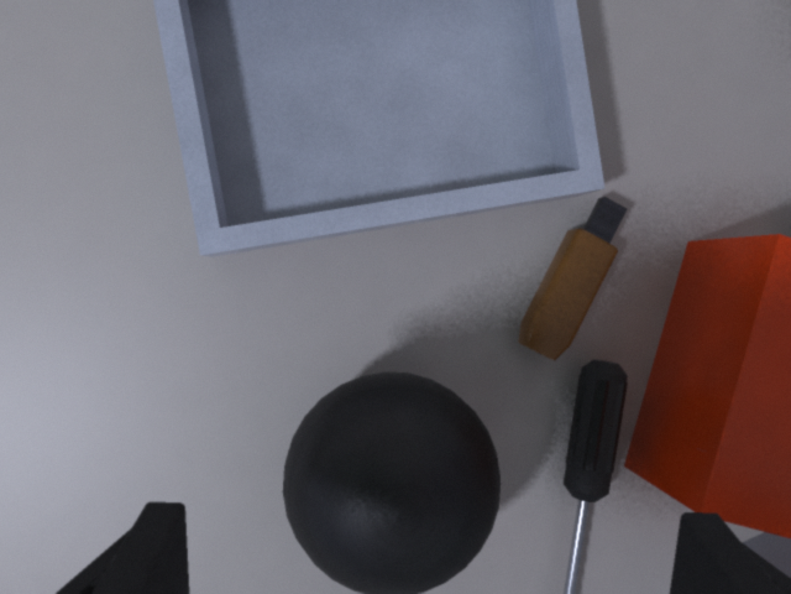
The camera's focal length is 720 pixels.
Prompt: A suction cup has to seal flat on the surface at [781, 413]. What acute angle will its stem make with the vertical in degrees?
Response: 0 deg.

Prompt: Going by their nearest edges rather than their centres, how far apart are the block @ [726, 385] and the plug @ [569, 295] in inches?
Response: 1 in.

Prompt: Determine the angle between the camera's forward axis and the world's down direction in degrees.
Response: 6 deg.

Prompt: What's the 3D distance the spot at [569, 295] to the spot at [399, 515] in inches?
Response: 3 in.

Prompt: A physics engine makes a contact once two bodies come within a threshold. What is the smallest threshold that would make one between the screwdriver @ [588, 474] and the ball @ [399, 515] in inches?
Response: 1 in.

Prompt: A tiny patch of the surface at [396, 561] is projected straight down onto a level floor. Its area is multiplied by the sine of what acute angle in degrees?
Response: 67 deg.

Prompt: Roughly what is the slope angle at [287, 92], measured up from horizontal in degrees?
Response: 0 deg.

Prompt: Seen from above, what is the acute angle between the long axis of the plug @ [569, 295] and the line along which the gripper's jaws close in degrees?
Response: 64 deg.

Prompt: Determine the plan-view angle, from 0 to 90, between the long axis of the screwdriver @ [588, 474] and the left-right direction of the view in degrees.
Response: 81 deg.

